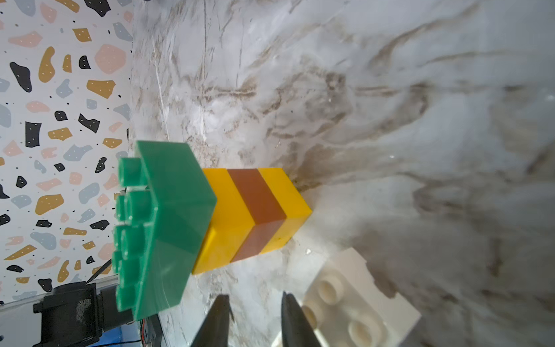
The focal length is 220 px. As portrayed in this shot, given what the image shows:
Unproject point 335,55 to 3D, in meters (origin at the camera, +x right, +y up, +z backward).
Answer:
(0.026, 0.051, -0.109)

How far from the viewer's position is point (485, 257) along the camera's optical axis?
2.91 inches

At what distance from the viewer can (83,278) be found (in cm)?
61.0

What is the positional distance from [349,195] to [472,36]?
0.06m

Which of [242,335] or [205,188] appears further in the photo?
[242,335]

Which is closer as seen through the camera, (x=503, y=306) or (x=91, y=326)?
(x=503, y=306)

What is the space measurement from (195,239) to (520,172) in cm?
9.7

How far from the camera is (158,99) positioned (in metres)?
0.31

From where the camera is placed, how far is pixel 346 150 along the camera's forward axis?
10.5 cm

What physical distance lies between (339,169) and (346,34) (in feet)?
0.18

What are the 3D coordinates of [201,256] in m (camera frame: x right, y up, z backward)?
(-0.029, -0.030, -0.083)

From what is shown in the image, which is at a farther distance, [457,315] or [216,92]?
[216,92]

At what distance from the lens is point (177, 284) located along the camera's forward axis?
0.08 metres

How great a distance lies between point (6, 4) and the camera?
0.35 meters

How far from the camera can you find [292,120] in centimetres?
12.8

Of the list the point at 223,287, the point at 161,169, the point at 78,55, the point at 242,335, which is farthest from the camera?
the point at 78,55

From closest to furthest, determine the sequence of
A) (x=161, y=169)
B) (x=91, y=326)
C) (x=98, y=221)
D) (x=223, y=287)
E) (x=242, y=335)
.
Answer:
1. (x=161, y=169)
2. (x=242, y=335)
3. (x=223, y=287)
4. (x=91, y=326)
5. (x=98, y=221)

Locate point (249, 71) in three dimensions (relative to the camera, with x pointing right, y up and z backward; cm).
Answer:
(-2.1, 6.6, -15.6)

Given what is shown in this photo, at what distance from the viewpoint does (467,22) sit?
77mm

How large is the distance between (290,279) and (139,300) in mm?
81

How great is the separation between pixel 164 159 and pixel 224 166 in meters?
0.11

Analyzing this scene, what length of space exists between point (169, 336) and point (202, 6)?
0.38m

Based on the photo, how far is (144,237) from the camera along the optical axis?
0.07 metres
